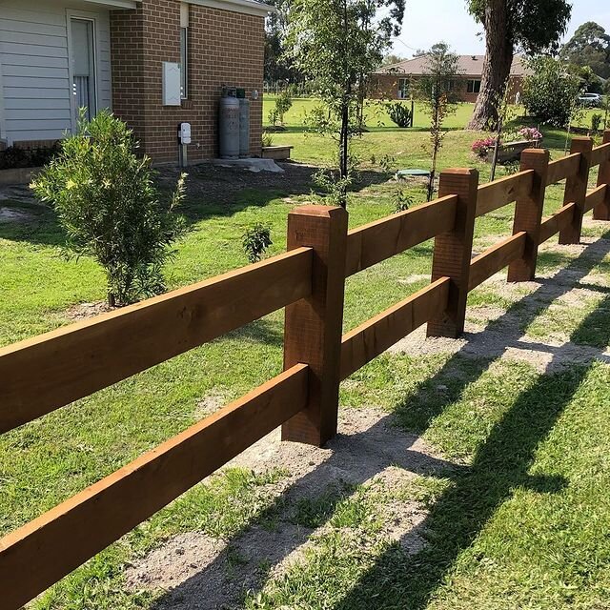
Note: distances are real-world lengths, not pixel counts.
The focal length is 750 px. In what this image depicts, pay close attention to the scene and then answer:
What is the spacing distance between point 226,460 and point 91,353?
944 mm

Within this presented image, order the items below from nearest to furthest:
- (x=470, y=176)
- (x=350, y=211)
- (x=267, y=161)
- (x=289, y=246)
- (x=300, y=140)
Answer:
(x=289, y=246), (x=470, y=176), (x=350, y=211), (x=267, y=161), (x=300, y=140)

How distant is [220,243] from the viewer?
8562 mm

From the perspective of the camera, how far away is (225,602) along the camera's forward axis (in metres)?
2.51

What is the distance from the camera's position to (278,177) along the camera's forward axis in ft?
49.6

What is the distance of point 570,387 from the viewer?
4.48 metres

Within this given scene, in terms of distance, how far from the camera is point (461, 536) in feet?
9.61

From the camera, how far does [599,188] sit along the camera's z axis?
9695 mm

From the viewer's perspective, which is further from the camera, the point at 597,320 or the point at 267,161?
the point at 267,161

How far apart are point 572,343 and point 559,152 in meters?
17.7

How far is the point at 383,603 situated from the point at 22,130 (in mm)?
12270

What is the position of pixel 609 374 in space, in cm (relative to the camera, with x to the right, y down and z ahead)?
(189, 43, 469)

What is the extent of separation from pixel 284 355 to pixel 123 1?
39.4 ft

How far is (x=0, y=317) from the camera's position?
18.3ft

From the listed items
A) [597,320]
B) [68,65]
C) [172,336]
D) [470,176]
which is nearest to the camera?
[172,336]

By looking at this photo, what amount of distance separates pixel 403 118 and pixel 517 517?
31111 mm

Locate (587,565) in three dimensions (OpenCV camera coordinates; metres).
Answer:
(1.03, 0.95, 2.75)

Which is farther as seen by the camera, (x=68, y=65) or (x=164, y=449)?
(x=68, y=65)

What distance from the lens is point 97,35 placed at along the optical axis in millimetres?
14117

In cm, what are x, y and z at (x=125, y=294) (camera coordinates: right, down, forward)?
(-138, -8, 578)

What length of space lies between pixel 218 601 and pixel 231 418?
68 centimetres

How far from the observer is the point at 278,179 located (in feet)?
48.6

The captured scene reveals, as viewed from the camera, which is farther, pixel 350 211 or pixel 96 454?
pixel 350 211
